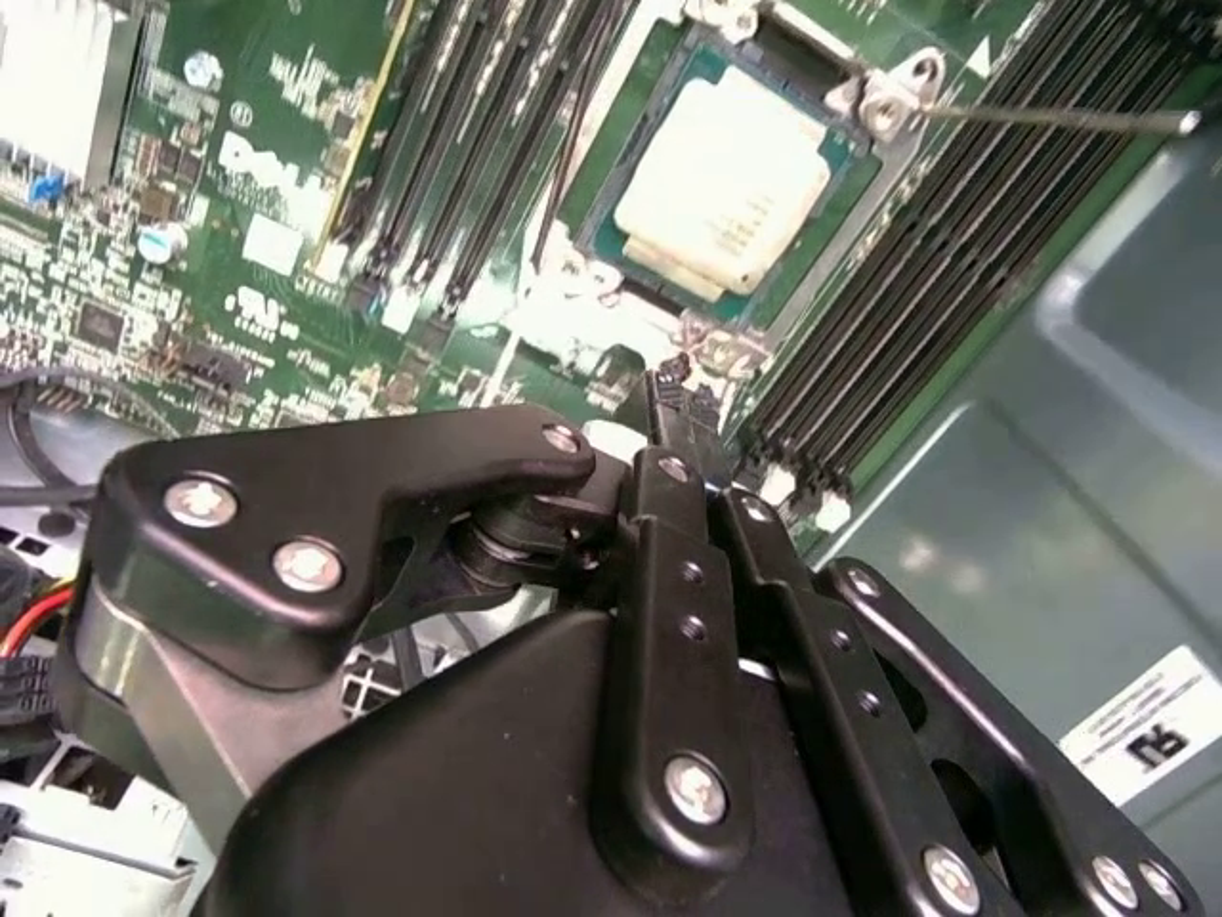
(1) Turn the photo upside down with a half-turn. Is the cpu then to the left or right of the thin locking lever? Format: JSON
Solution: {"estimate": "right"}
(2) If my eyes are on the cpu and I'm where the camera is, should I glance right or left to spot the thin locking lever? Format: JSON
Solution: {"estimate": "right"}
